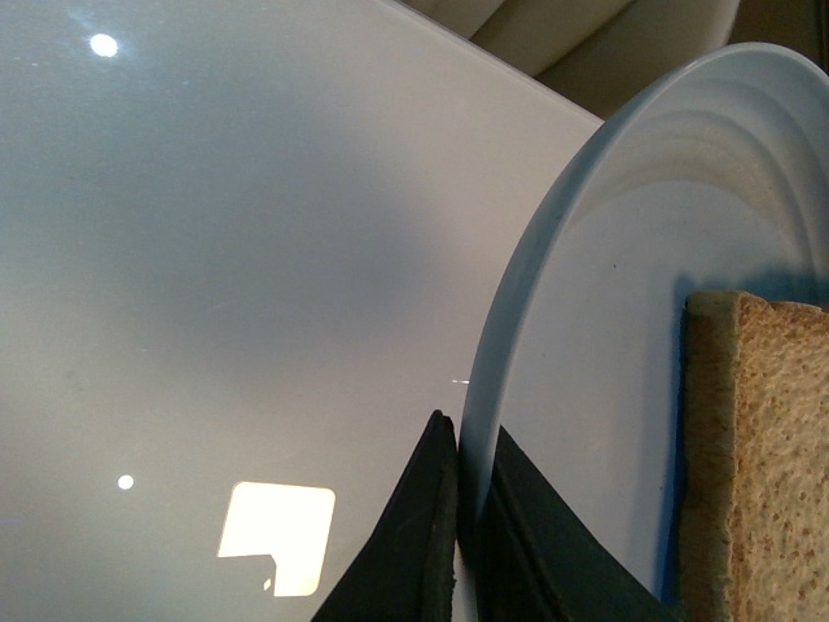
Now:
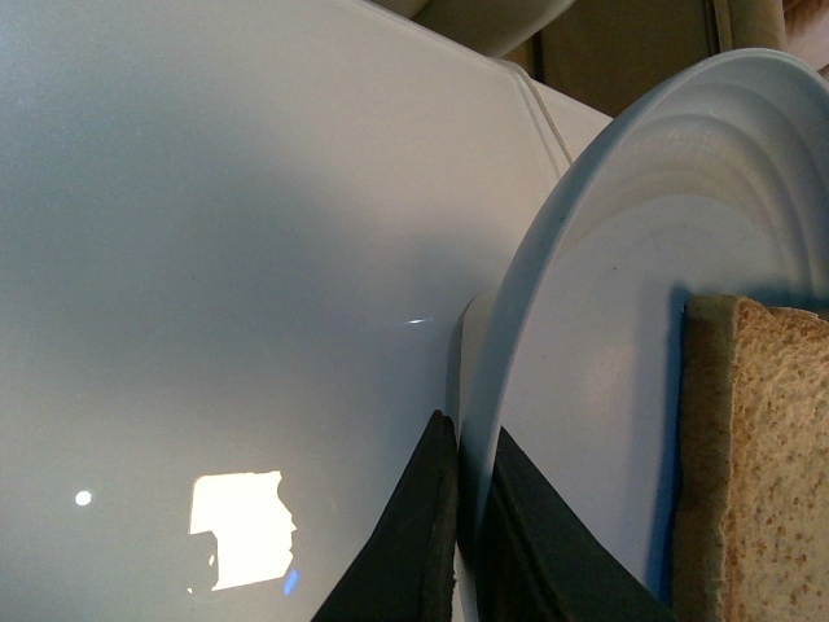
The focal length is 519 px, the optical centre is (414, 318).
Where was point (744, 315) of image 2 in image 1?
moved
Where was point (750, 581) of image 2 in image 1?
moved
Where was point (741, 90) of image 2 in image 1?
moved
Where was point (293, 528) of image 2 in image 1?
hidden
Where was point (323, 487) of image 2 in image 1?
hidden
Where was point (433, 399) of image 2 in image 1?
hidden
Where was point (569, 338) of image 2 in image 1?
moved
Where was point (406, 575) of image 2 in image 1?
on the gripper
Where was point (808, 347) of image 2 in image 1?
moved
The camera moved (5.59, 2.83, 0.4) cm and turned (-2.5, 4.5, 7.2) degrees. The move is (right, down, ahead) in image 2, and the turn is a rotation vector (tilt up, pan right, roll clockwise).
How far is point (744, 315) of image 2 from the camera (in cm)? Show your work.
Match in image 1: it moved, so can't triangulate
Depth ≈ 14.8 cm
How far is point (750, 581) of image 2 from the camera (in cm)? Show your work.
Match in image 1: it moved, so can't triangulate
Depth ≈ 13.1 cm
